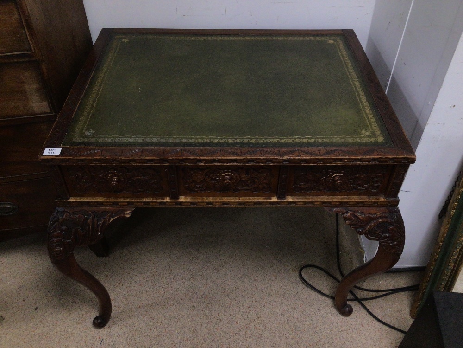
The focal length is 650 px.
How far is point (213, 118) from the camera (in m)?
1.99
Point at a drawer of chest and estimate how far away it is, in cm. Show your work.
Pixel: (117, 181)
Edge pixels: (64, 179), (168, 183)
Apparent span = √((168 − 64)² + (183 − 179)²) = 104 px
True span ≈ 31.1 cm
Depth = focal length × true span / apparent span = 650 × 31.1 / 104 = 194.4 cm
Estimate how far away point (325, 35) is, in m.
2.41
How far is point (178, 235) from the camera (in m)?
2.73
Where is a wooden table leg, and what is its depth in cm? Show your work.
Pixel: (81, 235)
Edge pixels: (74, 210), (95, 326)
Apparent span = √((95 − 74)² + (326 − 210)²) = 118 px
True span ≈ 36.4 cm
Depth = focal length × true span / apparent span = 650 × 36.4 / 118 = 200.5 cm
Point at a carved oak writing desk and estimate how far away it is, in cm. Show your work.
Pixel: (226, 137)
Edge pixels: (46, 143), (404, 134)
Apparent span = √((404 − 46)² + (143 − 134)²) = 358 px
True span ≈ 110.3 cm
Depth = focal length × true span / apparent span = 650 × 110.3 / 358 = 200.3 cm
